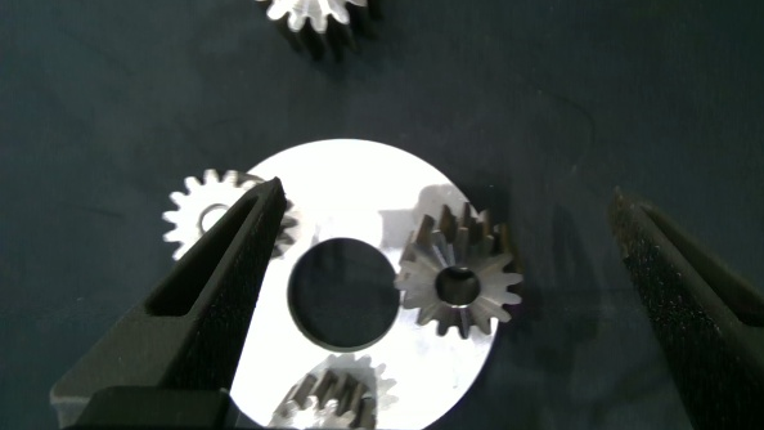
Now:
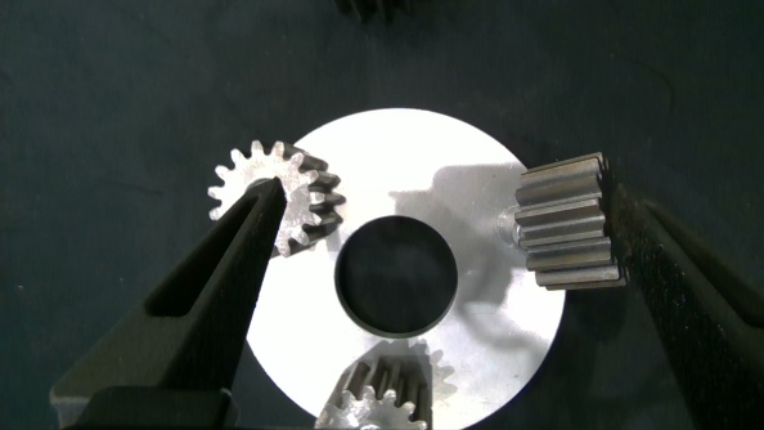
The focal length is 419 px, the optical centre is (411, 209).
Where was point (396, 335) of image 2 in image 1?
[343, 349]
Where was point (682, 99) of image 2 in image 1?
[602, 133]
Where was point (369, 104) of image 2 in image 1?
[319, 135]
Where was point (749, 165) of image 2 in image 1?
[661, 192]
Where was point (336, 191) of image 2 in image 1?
[288, 214]
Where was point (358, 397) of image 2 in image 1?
[302, 406]
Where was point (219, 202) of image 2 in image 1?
[173, 226]
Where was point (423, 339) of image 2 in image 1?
[368, 353]
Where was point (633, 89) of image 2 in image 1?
[559, 123]
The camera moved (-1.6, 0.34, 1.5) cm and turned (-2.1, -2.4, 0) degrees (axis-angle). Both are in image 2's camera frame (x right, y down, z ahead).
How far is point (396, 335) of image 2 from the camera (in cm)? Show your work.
Same point in image 1: (343, 349)
Lens distortion: small
With the camera's turn undone = (343, 349) rotated by (2.1, 2.4, 0) degrees = (362, 331)
Shift in x = 362 - 396 = -34 px
Pixels from centre = 362 - 411 = -49 px
Depth = (focal length × move right - pixels from centre × move ahead) / shift = (419 × (-1.6) - (-49) × 1.5) / (-34) = (-670.4 - (-73.5)) / (-34) = -596.9 / (-34) = 17.6 cm
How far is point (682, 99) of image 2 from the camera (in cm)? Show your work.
Same point in image 1: (602, 133)
Lens distortion: small
With the camera's turn undone = (602, 133) rotated by (2.1, 2.4, 0) degrees = (625, 115)
Shift in x = 625 - 682 = -57 px
Pixels from centre = 625 - 411 = 214 px
Depth = (focal length × move right - pixels from centre × move ahead) / shift = (419 × (-1.6) - 214 × 1.5) / (-57) = (-670.4 - 321) / (-57) = -991.4 / (-57) = 17.4 cm
